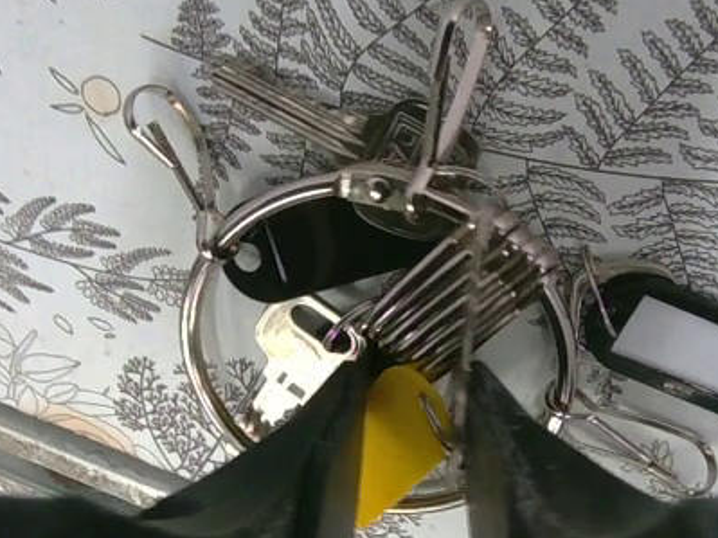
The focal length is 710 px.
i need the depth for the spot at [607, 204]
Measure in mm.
~128 mm

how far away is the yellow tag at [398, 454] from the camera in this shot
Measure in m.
~0.132 m

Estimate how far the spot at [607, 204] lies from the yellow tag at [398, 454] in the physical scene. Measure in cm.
~6.1 cm

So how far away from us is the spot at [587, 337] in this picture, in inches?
~5.4 in

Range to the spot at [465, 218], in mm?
~129 mm

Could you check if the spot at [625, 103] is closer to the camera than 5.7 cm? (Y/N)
N

